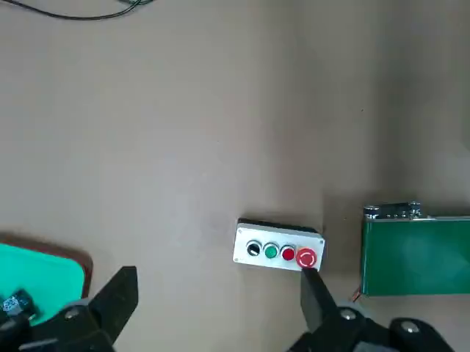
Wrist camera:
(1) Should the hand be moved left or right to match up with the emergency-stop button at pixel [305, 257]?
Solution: right
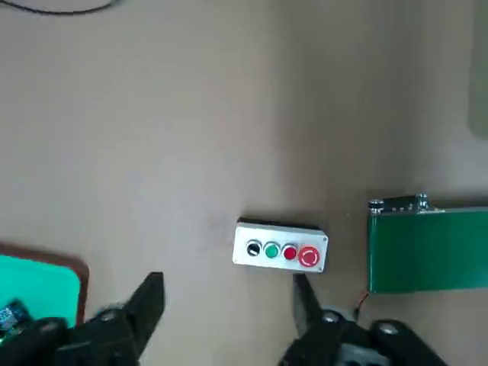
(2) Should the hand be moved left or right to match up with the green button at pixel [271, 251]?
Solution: right
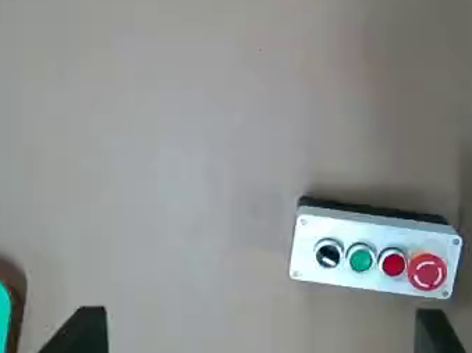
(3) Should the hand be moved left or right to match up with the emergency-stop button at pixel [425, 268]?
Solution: right
